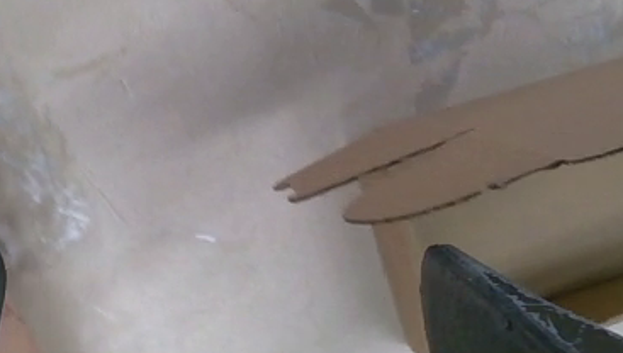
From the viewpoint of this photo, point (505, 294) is 115 mm away.
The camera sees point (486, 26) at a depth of 331 mm.
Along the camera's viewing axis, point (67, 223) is 305 mm out.
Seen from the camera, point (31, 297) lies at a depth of 303 mm.
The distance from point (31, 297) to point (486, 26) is 232 mm.
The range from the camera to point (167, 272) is 311 mm.
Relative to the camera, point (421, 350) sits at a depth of 321 mm.
